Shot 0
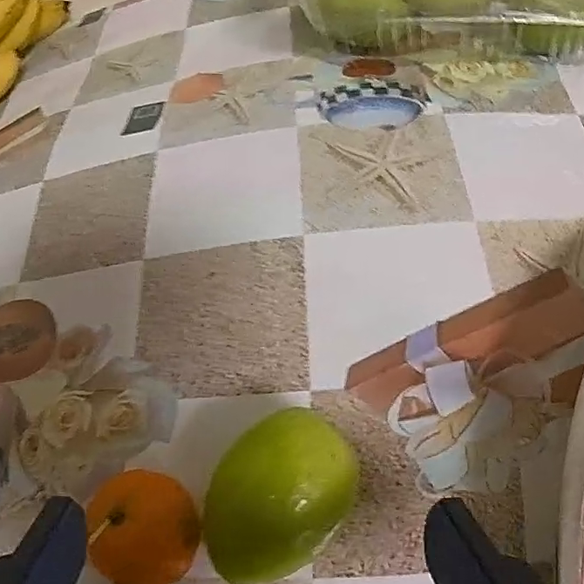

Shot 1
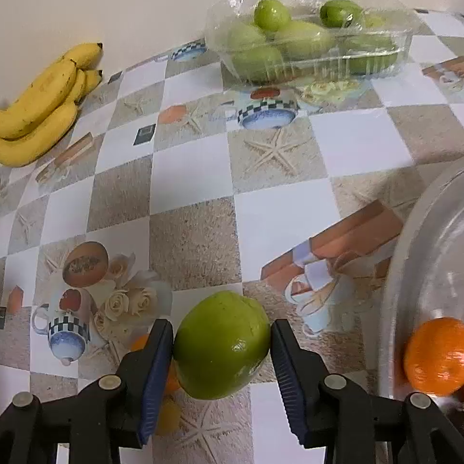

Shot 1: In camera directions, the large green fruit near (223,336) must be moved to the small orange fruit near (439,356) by 10.0 centimeters to the right, 1.7 centimeters down and 0.5 centimeters back.
